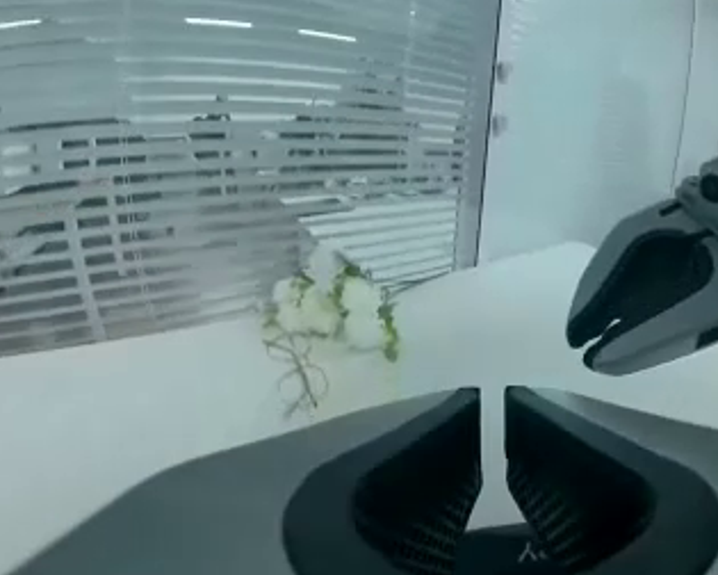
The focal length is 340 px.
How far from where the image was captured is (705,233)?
0.404ft

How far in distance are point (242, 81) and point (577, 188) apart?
29.59 inches

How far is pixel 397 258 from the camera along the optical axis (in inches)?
23.31

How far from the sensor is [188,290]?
0.49 m

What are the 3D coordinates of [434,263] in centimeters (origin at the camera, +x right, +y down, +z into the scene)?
(13.4, -4.2, 62.4)

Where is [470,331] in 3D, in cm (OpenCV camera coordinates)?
(15.6, 6.8, 48.4)

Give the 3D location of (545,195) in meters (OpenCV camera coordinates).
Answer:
(0.410, -0.205, 0.671)

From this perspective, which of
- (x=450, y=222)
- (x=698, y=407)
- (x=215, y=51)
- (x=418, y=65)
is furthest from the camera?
(x=450, y=222)

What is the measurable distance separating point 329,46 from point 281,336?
38.5cm

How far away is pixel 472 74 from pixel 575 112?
0.32 m

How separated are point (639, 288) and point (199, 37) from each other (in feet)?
1.70

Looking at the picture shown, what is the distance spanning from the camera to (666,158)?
2.701 ft

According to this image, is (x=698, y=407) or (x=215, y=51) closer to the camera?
(x=698, y=407)

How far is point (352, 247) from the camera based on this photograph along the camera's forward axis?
55.2cm

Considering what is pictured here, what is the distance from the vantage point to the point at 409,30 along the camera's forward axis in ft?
1.42

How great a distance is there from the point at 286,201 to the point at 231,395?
0.838 ft

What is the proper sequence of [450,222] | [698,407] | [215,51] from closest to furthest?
[698,407] < [215,51] < [450,222]

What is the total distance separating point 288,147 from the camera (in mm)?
462

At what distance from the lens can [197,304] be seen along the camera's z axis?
1.640ft

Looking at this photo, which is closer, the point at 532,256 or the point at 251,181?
the point at 251,181

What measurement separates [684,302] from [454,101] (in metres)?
0.51

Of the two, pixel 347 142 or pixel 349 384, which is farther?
pixel 347 142

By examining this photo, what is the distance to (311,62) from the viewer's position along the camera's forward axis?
0.42 m
